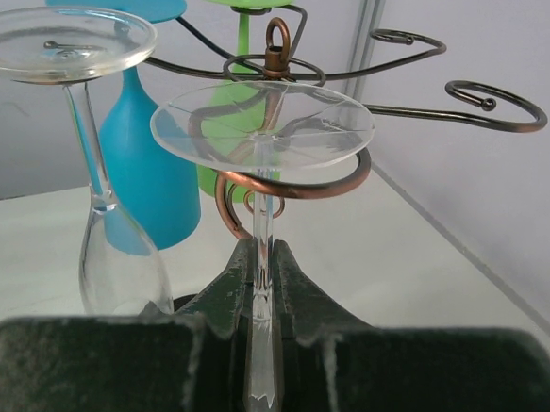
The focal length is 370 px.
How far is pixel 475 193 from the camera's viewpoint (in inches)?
22.50

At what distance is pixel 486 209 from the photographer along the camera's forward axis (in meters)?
0.560

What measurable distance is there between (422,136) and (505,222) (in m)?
0.200

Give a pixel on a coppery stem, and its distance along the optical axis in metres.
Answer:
[275,59], 0.195 metres

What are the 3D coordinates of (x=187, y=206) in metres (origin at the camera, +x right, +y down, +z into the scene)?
(-0.067, 0.000, 0.282)

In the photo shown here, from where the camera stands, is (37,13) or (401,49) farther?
(401,49)

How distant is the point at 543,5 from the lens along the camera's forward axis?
0.436 m

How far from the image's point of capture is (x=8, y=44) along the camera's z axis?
13.0 centimetres

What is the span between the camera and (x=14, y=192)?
0.630 meters

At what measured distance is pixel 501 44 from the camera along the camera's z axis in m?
0.490

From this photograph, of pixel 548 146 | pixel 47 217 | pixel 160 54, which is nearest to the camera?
pixel 548 146

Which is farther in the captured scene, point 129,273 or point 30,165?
point 30,165

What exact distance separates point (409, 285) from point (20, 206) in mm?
587

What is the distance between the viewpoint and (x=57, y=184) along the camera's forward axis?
0.652 meters

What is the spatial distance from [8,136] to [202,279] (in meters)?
0.400

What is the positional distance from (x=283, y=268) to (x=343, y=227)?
0.492 metres

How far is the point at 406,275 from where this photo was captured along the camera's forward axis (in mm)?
525

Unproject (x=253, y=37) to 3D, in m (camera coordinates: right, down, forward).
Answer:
(-0.038, -0.293, 0.635)
